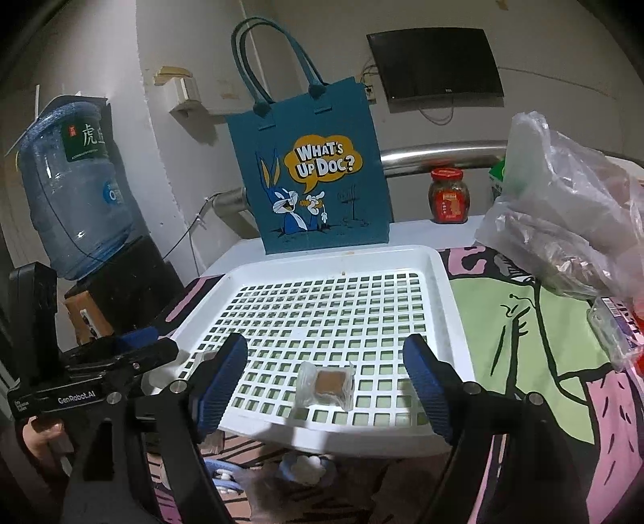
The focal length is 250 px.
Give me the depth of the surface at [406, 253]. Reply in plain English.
From where the picture was taken, the surface at [406, 253] is about 0.315 m away.
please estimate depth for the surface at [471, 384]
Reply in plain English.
The distance between the lens and the surface at [471, 384] is 0.071 m.
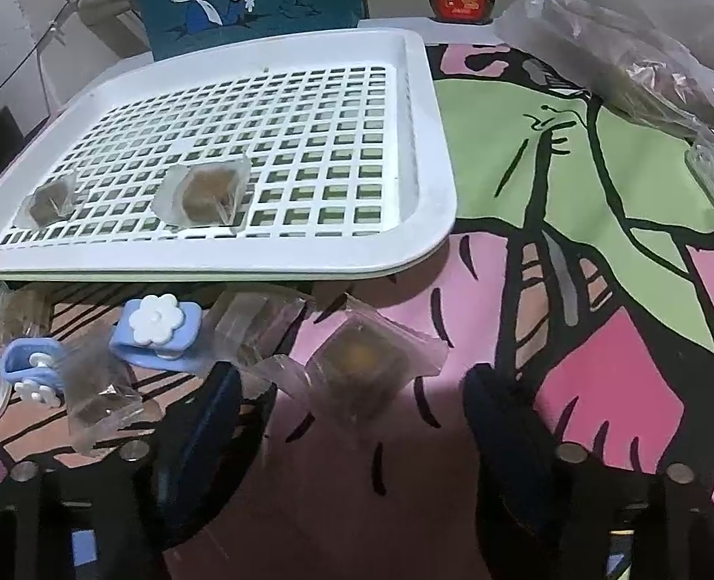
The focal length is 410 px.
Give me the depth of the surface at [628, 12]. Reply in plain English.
From where the picture was taken, the surface at [628, 12] is about 0.208 m away.
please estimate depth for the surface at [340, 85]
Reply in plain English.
The distance between the lens and the surface at [340, 85] is 0.271 m.
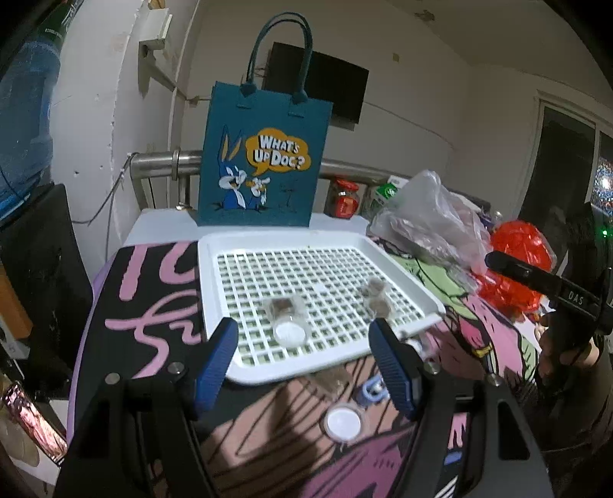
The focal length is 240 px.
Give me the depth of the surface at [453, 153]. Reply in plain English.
From where the picture was taken, the surface at [453, 153] is about 2.250 m away.
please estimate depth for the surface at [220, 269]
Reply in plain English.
The distance between the lens and the surface at [220, 269] is 0.329 m.
